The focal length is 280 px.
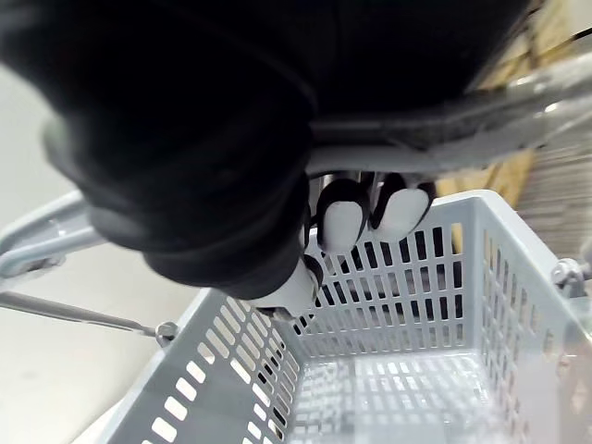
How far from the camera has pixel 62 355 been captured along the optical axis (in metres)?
0.488

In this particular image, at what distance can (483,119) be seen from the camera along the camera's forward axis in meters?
0.067

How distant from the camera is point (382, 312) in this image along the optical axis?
1.087ft

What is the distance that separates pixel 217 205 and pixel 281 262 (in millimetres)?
25

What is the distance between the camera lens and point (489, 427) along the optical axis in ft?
0.853

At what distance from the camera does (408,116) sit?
0.069 metres

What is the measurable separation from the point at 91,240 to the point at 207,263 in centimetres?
4.1

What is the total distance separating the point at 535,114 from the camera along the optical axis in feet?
0.215

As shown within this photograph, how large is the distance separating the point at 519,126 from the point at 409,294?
0.282 metres

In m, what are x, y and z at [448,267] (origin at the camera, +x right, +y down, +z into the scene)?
(0.163, 0.036, 0.285)

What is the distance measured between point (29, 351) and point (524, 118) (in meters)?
0.660

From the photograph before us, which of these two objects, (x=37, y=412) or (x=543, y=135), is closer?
(x=543, y=135)

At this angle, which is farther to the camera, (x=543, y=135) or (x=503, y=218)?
(x=503, y=218)

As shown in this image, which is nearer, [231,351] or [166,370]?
[166,370]

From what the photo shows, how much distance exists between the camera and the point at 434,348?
1.056ft

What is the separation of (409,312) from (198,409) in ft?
0.772

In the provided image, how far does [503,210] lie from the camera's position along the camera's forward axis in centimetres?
20.2

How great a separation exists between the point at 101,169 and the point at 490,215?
9.63 inches

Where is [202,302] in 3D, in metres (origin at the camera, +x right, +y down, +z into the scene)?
(-0.078, 0.062, 0.251)

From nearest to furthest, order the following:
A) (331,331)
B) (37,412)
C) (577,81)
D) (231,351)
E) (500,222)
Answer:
(577,81), (500,222), (231,351), (331,331), (37,412)

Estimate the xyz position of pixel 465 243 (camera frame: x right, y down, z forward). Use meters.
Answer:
(0.166, 0.010, 0.263)

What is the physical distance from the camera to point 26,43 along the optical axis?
44 mm

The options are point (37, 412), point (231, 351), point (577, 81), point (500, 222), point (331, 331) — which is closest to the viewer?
point (577, 81)
